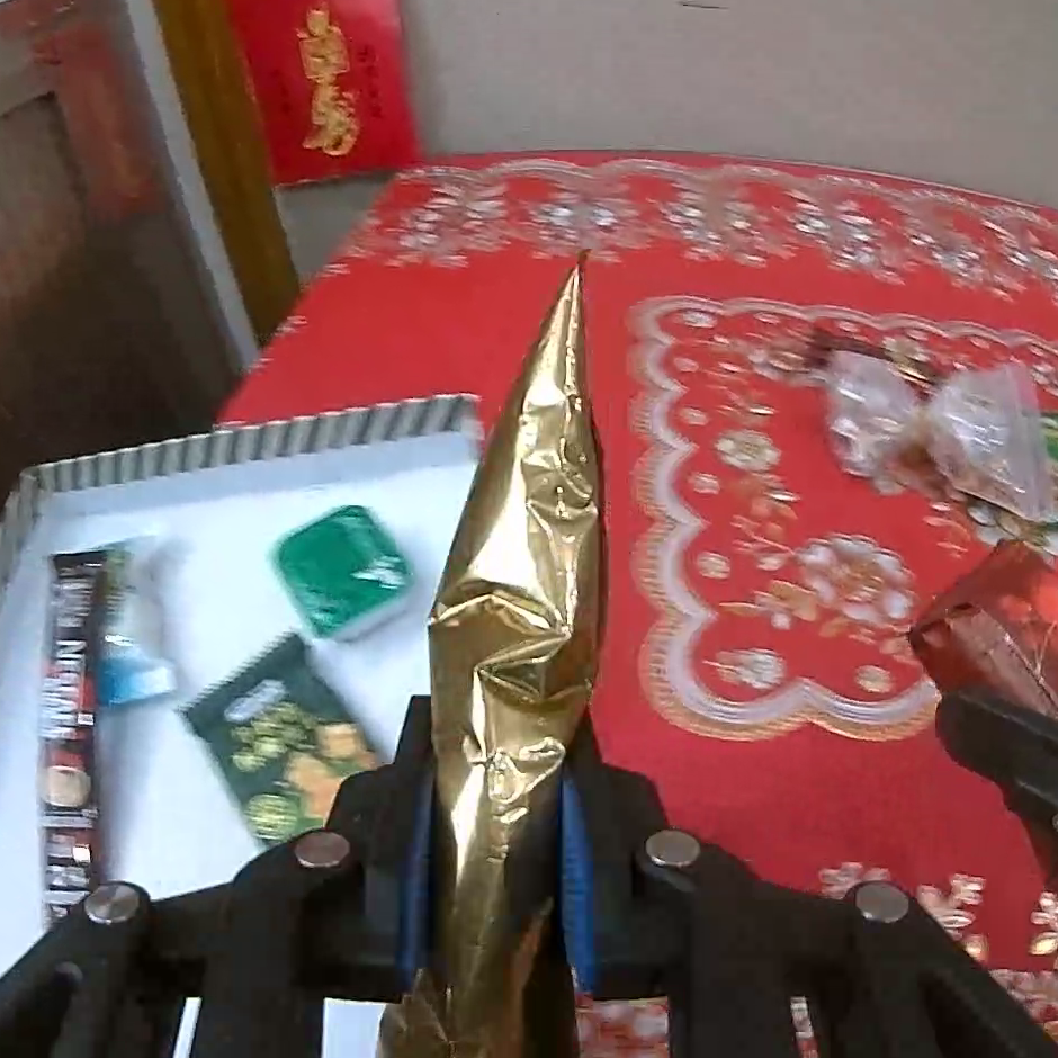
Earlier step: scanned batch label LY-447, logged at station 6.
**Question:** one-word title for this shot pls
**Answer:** Sorting

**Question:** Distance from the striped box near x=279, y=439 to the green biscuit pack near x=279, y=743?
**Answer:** 0.133 metres

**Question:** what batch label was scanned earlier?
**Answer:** LY-447

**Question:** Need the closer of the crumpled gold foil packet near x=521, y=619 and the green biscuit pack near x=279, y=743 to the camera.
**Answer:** the crumpled gold foil packet

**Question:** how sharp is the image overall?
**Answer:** Soft, with some blur

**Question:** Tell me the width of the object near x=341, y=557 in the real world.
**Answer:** 0.043 metres

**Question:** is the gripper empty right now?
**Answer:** No, it's holding something wrapped in gold foil.

